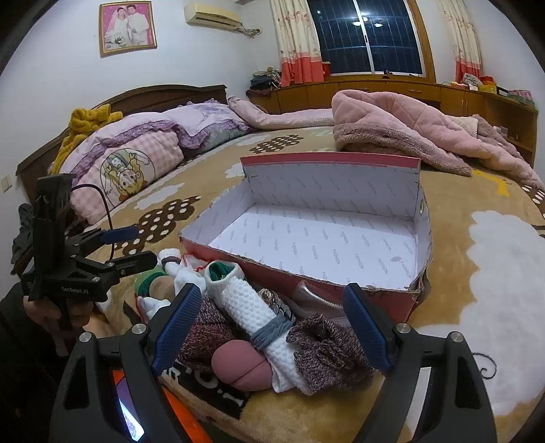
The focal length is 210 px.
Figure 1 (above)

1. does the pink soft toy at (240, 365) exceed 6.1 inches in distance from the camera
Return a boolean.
False
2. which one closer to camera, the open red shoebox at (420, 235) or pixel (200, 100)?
The open red shoebox at (420, 235)
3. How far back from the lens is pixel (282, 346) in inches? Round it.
~5 inches
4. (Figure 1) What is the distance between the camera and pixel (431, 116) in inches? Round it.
~15 inches
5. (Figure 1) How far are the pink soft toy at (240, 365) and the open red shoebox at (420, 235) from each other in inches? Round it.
~9 inches
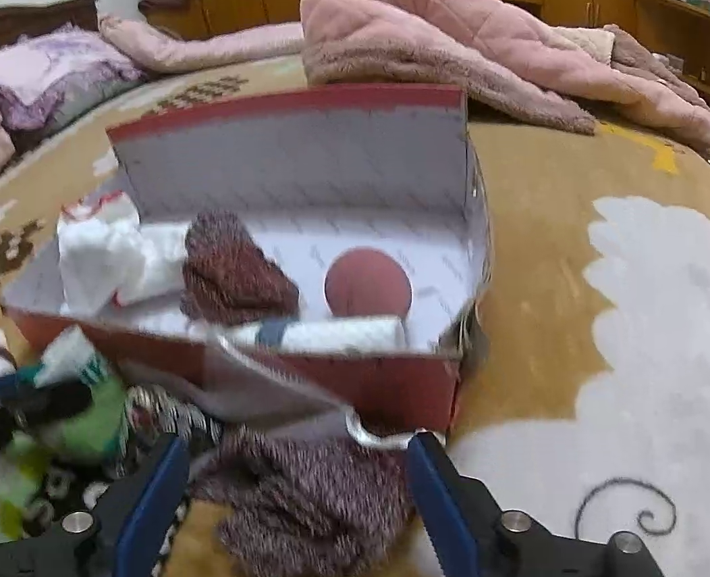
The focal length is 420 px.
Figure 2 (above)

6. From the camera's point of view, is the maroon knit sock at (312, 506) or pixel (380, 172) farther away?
Pixel (380, 172)
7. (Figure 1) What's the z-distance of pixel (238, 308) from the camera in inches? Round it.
~6 inches
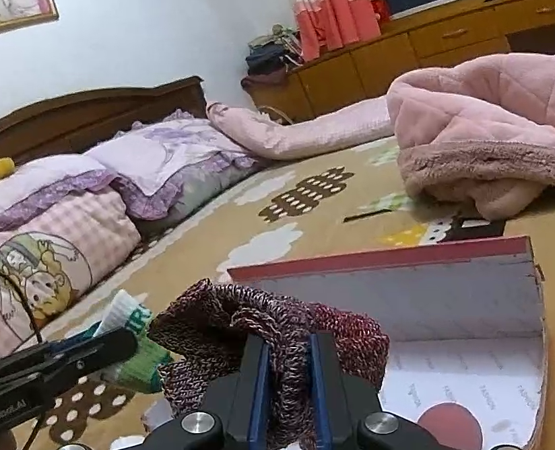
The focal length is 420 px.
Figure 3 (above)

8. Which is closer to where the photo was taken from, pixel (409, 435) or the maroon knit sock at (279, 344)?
Pixel (409, 435)
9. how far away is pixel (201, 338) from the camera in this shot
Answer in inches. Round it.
~5 inches
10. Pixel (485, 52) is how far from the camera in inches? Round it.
~76 inches
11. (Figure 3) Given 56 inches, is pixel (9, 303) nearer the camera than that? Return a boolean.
True
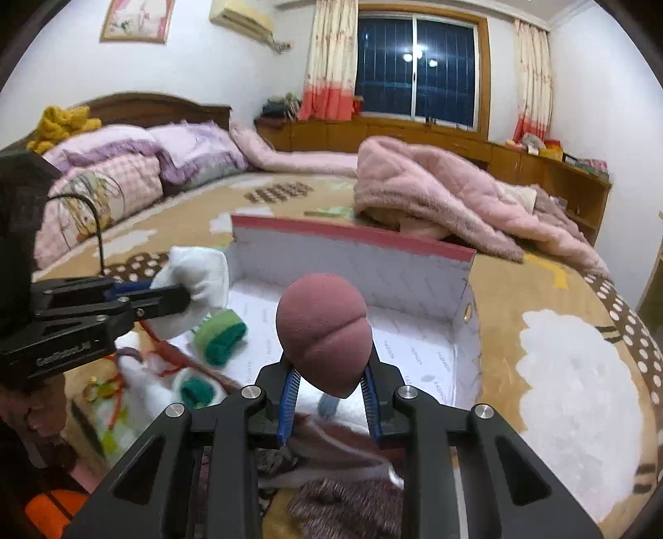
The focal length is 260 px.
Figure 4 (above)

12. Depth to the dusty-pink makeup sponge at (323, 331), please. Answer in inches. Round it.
~3 inches
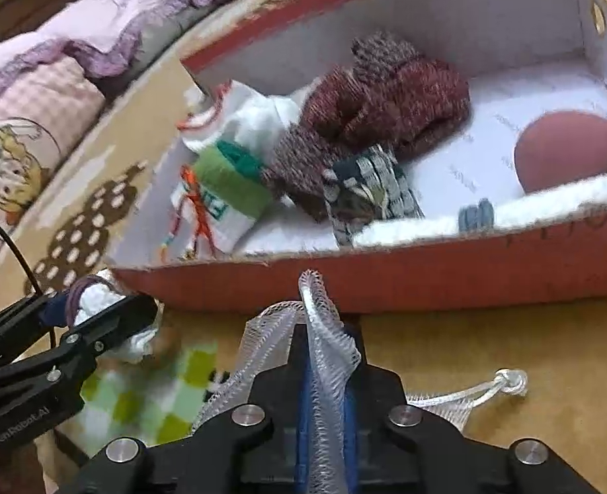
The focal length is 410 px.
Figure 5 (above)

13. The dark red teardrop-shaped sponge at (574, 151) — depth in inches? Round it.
~5 inches
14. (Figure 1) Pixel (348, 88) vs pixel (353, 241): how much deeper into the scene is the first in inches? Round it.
~61 inches
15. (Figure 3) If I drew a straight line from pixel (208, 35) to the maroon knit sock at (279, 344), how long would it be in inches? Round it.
~111 inches
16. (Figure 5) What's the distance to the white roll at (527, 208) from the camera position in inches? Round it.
~5 inches
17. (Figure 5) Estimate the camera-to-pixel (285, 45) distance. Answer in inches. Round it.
~10 inches
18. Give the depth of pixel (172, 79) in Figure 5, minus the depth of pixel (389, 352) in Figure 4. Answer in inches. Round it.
20 inches
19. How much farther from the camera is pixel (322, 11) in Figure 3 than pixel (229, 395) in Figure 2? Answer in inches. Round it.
90 inches
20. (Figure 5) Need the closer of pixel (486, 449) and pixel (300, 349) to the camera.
Pixel (486, 449)
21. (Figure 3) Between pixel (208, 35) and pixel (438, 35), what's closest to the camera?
Pixel (438, 35)
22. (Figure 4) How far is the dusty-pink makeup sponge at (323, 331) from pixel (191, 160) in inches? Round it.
~43 inches
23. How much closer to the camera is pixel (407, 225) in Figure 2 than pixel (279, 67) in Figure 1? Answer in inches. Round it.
77 inches
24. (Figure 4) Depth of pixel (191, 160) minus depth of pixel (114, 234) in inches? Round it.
~12 inches
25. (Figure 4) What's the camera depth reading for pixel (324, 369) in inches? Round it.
~3 inches
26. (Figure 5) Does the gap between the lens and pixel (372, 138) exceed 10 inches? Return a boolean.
False
